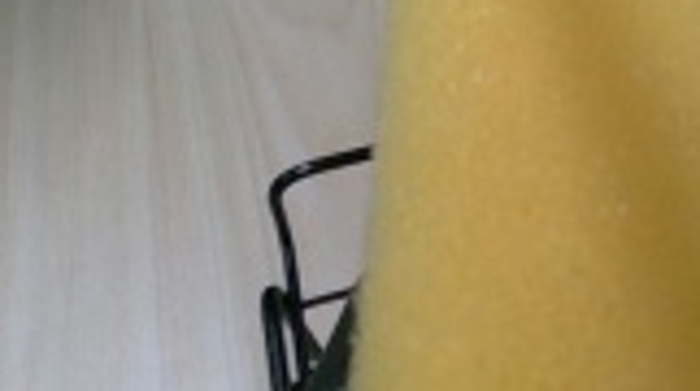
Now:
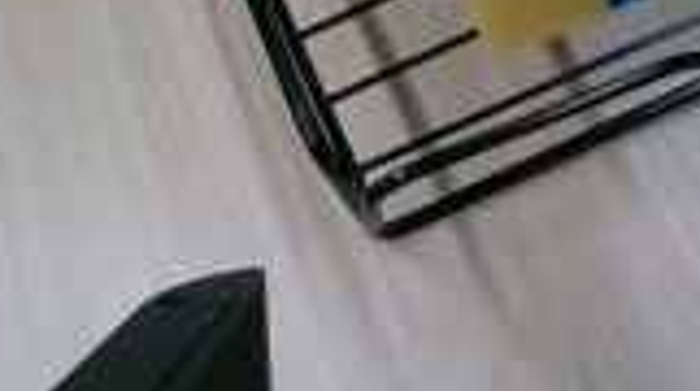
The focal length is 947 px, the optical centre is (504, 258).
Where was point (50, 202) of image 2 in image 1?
out of view
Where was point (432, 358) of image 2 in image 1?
out of view
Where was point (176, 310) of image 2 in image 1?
on the gripper
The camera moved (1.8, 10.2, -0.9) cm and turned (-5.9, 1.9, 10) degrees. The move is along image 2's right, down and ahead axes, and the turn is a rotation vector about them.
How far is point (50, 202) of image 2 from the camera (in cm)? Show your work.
In image 1: out of view, so can't triangulate
Estimated depth ≈ 23.0 cm
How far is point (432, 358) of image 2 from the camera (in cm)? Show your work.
In image 1: out of view, so can't triangulate
Estimated depth ≈ 20.0 cm
